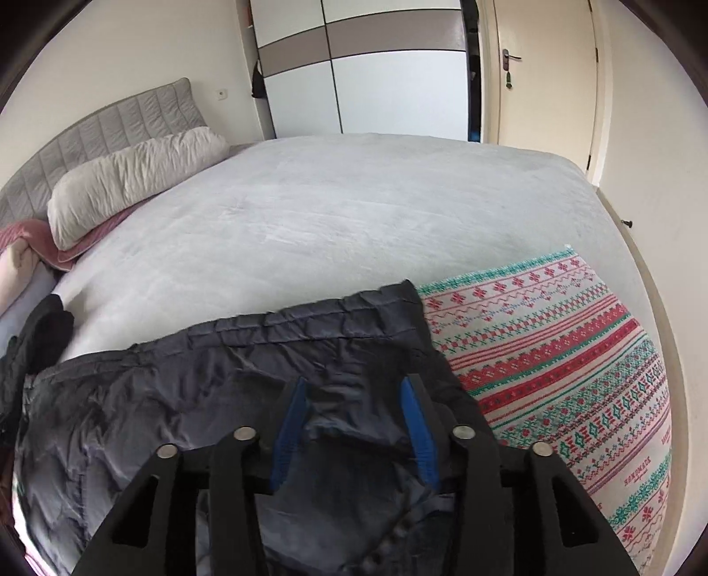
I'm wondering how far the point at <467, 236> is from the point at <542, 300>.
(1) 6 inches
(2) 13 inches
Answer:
1
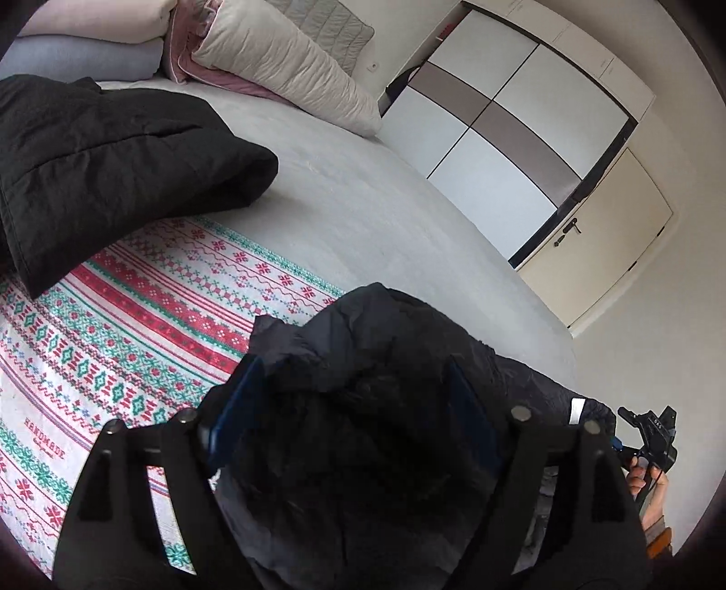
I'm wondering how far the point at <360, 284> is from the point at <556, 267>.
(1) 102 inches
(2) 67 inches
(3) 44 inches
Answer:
1
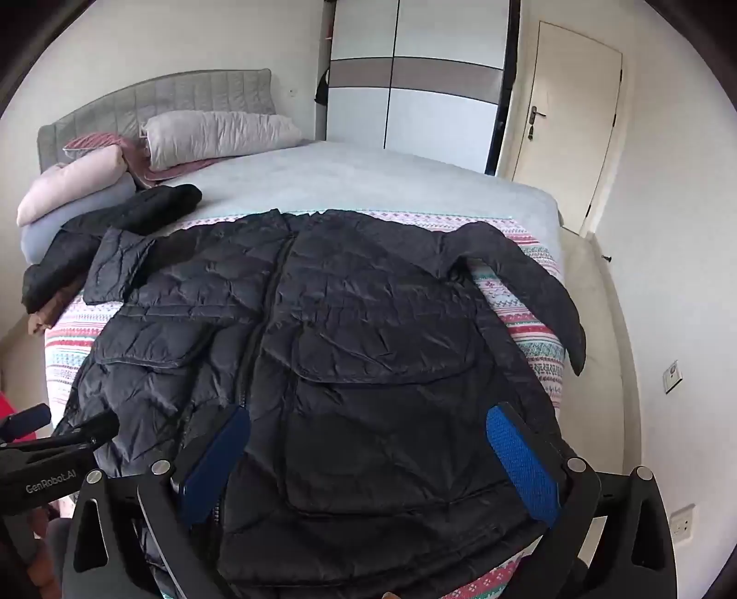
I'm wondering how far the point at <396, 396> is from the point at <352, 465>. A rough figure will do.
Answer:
3 inches
